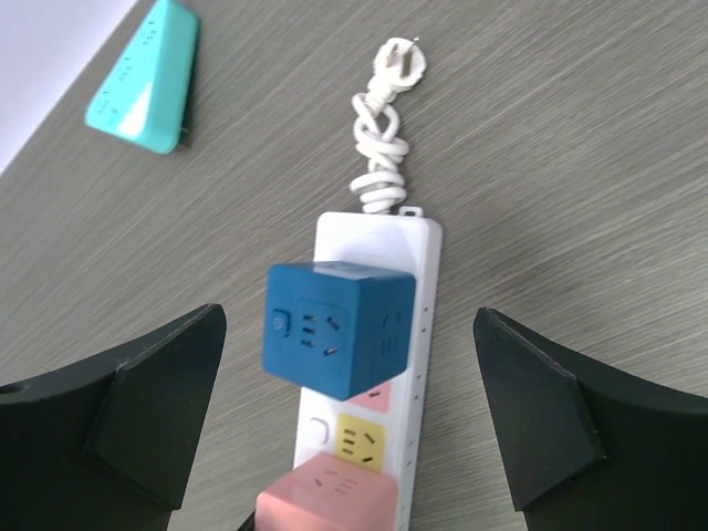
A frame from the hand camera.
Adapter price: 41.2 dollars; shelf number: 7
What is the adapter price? 41.2 dollars
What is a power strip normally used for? Powering several devices from one outlet
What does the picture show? A gripper is positioned over a white power strip with cube-shaped socket adapters on it, lying on a grey wood-grain surface.
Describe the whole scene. A white power strip with a coiled white cord lies on a grey wood-grain surface, with a blue cube adapter and a pink one on it. A teal block with socket slots sits at the upper left, near a pale area in the corner. Two dark gripper fingers reach in from the lower left and right.
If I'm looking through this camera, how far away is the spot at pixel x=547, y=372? 92mm
